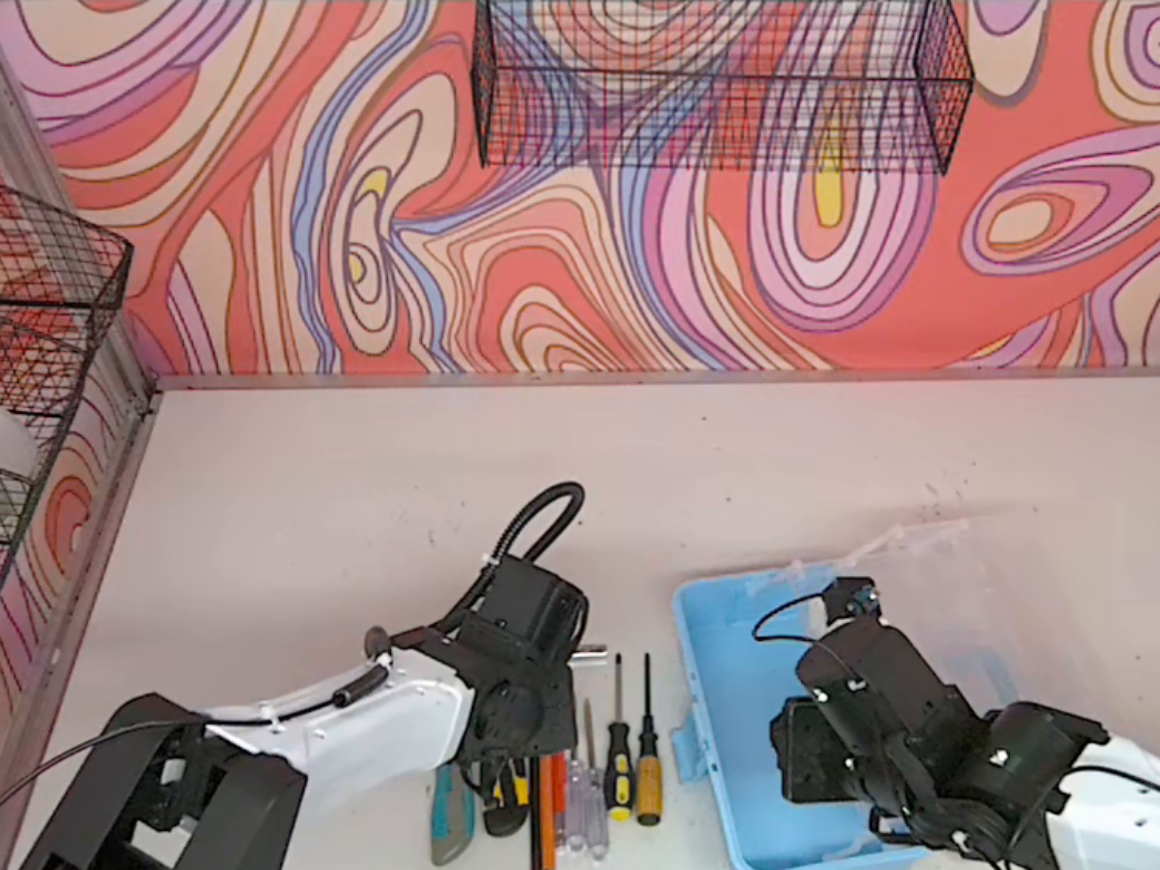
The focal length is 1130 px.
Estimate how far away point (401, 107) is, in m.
1.04
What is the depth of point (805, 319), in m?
1.23
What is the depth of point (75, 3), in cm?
95.3
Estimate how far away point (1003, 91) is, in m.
1.04
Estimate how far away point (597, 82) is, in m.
1.02
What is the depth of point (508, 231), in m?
1.14
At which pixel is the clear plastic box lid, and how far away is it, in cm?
(958, 591), 95.8 cm
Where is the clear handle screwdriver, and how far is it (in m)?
(588, 790), 0.925 m
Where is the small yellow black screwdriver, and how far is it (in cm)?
(619, 734), 95.7 cm
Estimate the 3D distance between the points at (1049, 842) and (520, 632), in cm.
34.6
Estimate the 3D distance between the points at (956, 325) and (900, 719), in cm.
71.6
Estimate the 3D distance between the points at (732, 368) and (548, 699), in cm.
53.9
